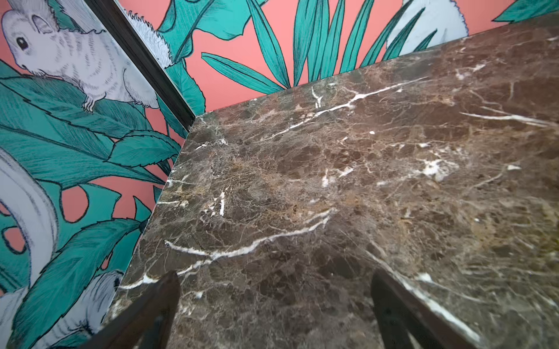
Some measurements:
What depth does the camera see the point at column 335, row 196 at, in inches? ~9.2 in
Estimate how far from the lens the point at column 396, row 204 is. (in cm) ~20.6 cm
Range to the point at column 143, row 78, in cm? ~41.5 cm
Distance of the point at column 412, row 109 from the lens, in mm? ~275 mm
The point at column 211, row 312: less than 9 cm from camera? no
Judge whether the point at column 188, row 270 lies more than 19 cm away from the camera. yes
